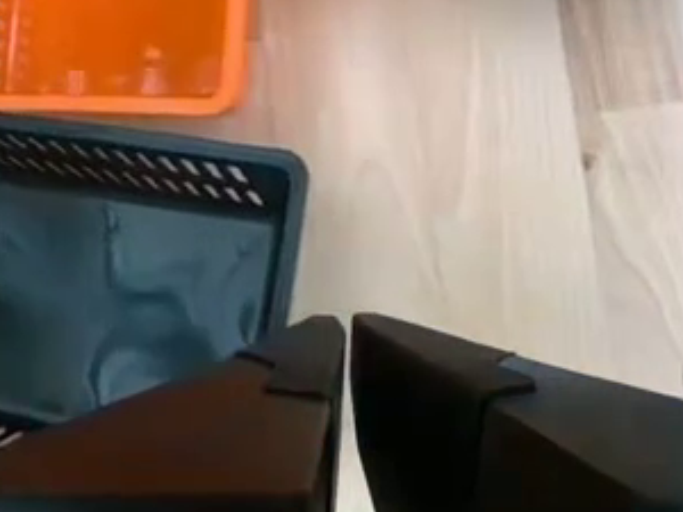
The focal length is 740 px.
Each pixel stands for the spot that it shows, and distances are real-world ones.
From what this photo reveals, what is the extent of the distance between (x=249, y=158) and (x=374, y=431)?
0.12m

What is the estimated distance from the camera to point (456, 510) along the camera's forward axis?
6.3 centimetres

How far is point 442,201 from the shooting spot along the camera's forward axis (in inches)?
9.93

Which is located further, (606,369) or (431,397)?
(606,369)

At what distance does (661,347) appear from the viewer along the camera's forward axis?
243 mm

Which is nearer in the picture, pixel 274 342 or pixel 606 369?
pixel 274 342

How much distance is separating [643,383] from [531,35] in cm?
11.6

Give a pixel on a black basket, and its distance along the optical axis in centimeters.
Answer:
(28, 306), 25.8 centimeters

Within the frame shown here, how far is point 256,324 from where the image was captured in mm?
250

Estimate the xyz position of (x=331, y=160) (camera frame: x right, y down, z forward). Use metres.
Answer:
(-0.004, -0.033, 0.255)

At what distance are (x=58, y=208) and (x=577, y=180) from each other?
0.18 meters

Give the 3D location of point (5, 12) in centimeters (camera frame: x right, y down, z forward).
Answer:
(-12.3, -8.9, 25.6)

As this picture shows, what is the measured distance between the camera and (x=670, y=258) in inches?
9.64

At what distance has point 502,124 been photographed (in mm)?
246

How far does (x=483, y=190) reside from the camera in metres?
0.25

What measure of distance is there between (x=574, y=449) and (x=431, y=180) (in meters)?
0.21

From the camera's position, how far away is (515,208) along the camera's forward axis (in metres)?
0.25
